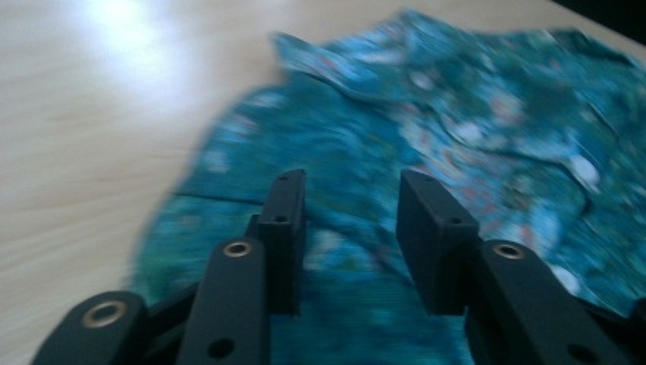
> What depth would a depth sensor at the camera report for point column 183, row 148? Roughly is fine. Answer in a sentence.
The camera is separated from point column 183, row 148 by 18 cm.
> How much is the distance from point column 556, row 172 to point column 150, row 126? Roughly is fine. Answer in a sentence.
Between point column 556, row 172 and point column 150, row 126, the distance is 24 cm.
> depth check: point column 150, row 126 beyond point column 90, row 283?
yes
> What's the distance from my viewpoint to point column 191, row 92? Roughly is fine. Answer in a sentence.
Point column 191, row 92 has a depth from the camera of 21 cm.
> Point column 121, row 125 vs point column 121, row 66: is the first one nearer the camera?
yes
> How far is it from point column 90, row 283 over to point column 121, row 125? Roughly is fine. Answer in a sentence.
The actual distance between point column 90, row 283 and point column 121, row 125 is close to 9 cm.
> need distance point column 121, row 66 to point column 183, row 148
Roughly is fine. Answer in a sentence.
Point column 183, row 148 lies at a distance from point column 121, row 66 of about 9 cm.
